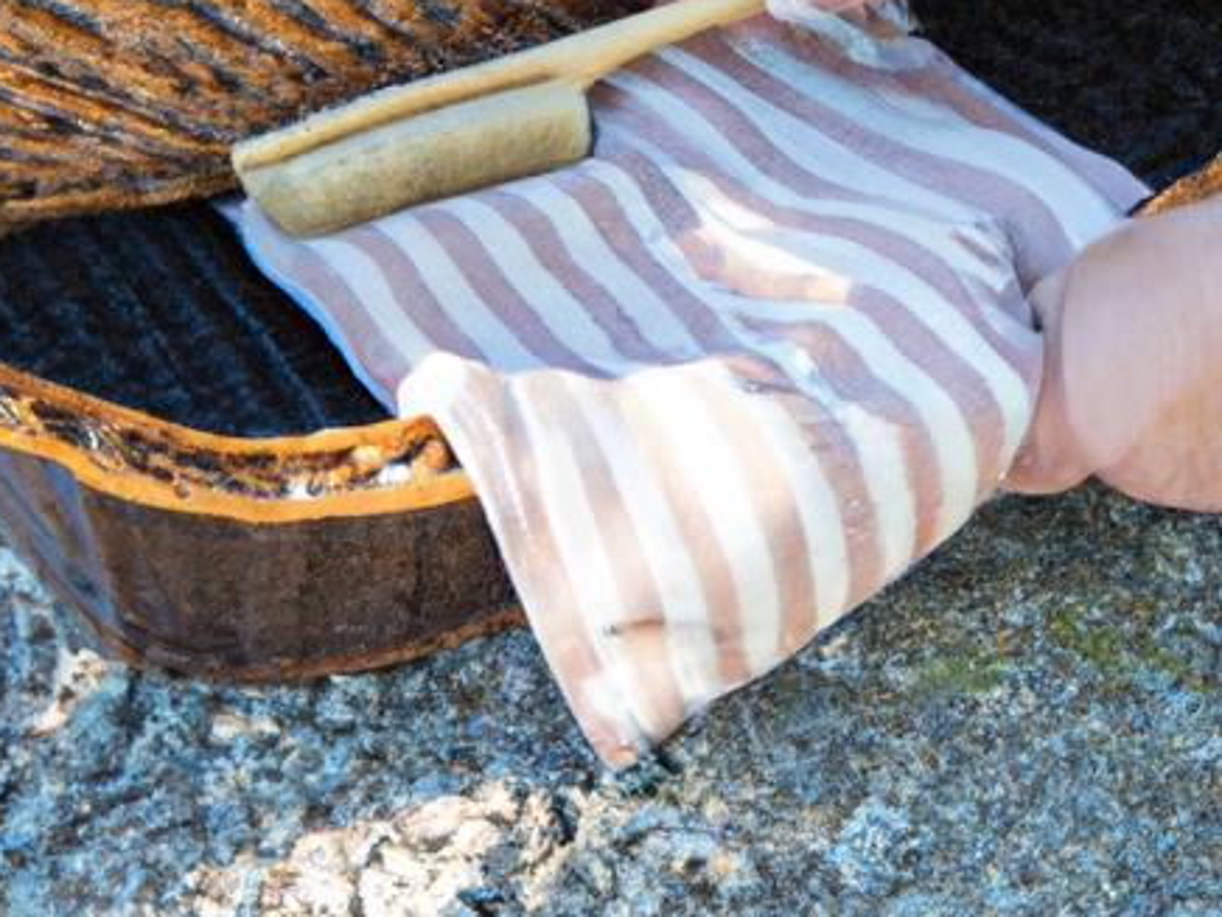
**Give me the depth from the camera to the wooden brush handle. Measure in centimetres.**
about 113.6 centimetres

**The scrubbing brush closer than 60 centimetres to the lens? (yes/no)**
no

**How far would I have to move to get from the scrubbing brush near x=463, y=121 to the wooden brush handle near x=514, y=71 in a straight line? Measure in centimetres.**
about 2.7 centimetres

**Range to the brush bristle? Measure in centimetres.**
about 112.1 centimetres

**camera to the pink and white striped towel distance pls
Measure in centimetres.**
about 106.9 centimetres

